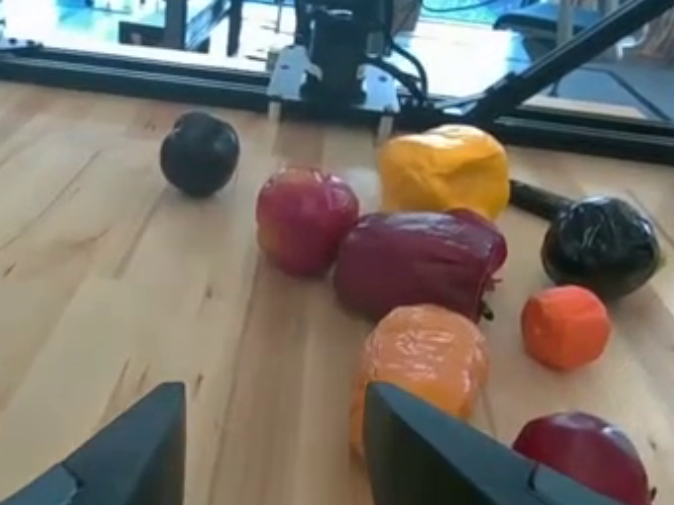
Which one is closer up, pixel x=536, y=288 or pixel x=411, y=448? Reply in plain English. It's pixel x=411, y=448.
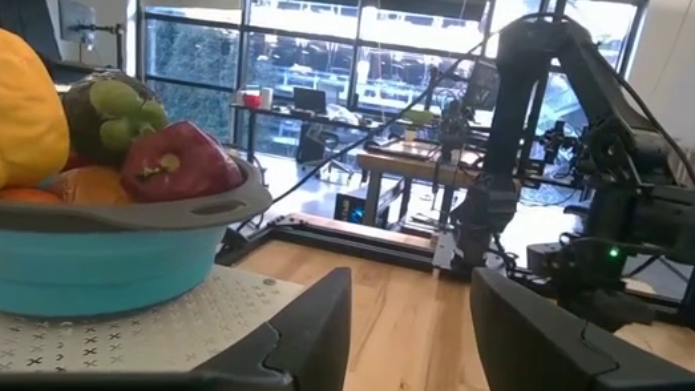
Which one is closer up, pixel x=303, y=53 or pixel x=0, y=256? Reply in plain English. It's pixel x=0, y=256.
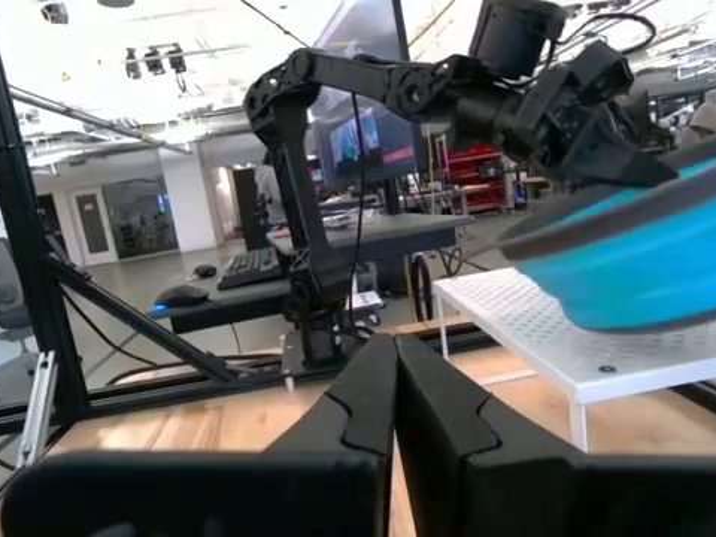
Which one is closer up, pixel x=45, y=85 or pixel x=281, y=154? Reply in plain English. It's pixel x=281, y=154.
